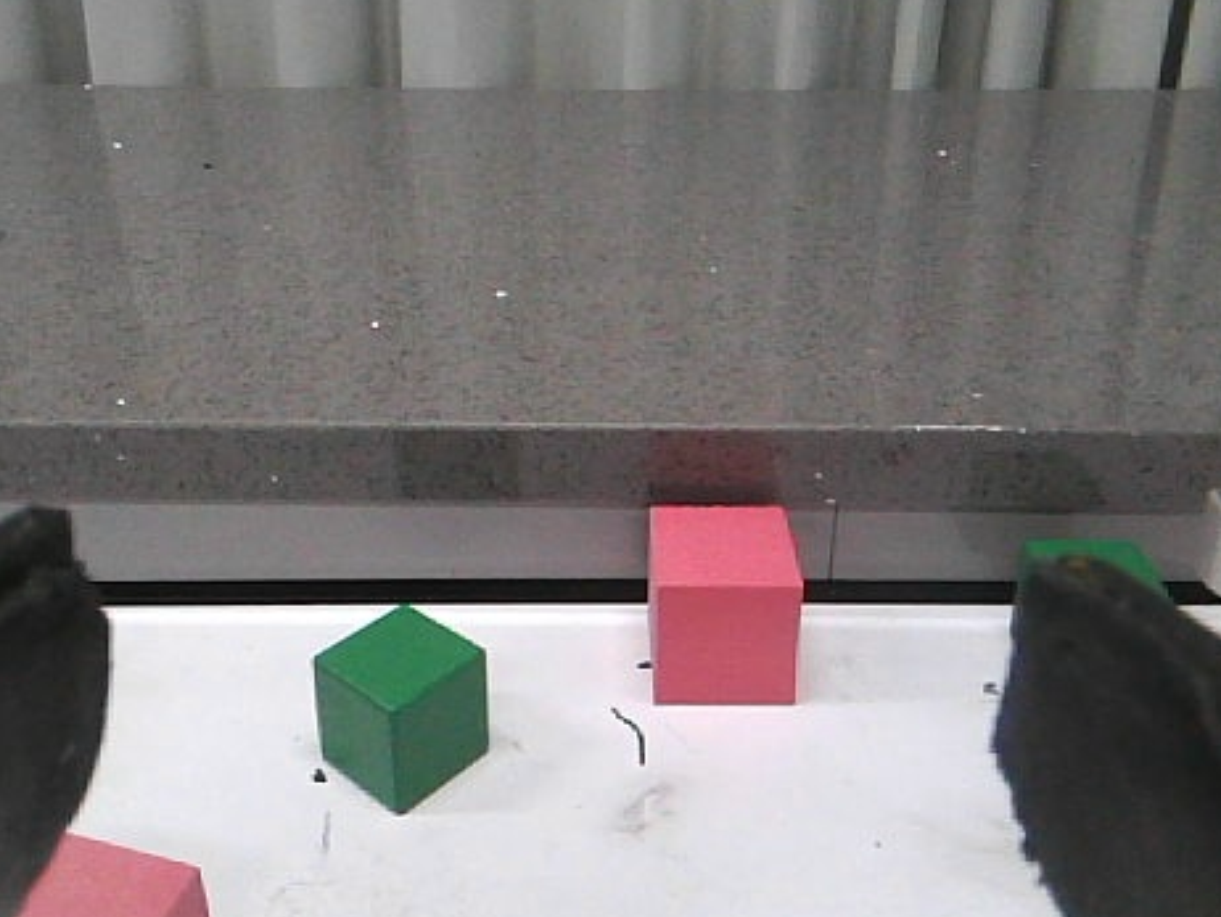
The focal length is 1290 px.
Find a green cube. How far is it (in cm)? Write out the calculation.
Position in the image: (403, 688)
Endpoints: (325, 759), (477, 648)
Span in the image = √((477 − 325)² + (759 − 648)²) = 188 px
Actual span ≈ 7.4 cm
Depth = focal length × actual span / span in the image = 1290 × 7.4 / 188 = 50.8 cm
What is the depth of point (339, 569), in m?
0.604
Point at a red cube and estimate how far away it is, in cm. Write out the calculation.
Position in the image: (725, 590)
Endpoints: (725, 508), (725, 701)
Span in the image = 701 − 508 = 193 px
Actual span ≈ 7.9 cm
Depth = focal length × actual span / span in the image = 1290 × 7.9 / 193 = 52.8 cm
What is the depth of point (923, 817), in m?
0.481
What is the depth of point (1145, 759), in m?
0.081
